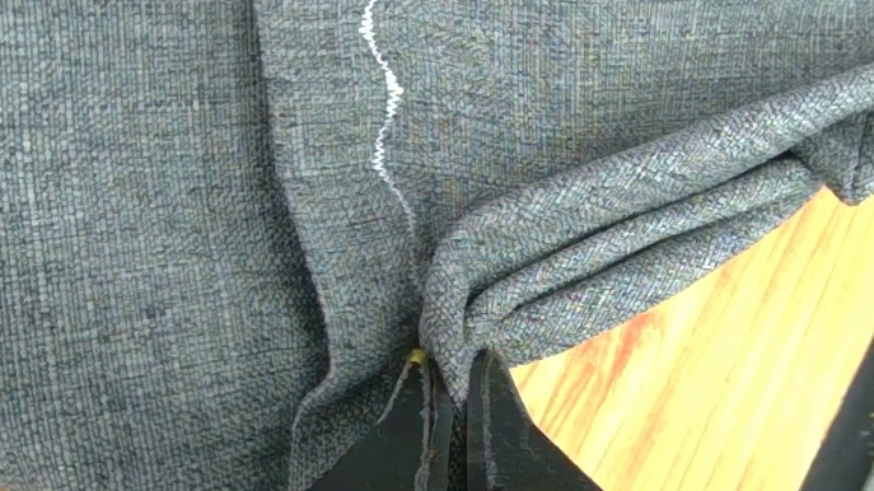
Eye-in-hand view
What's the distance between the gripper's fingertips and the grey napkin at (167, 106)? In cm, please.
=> 6.8 cm
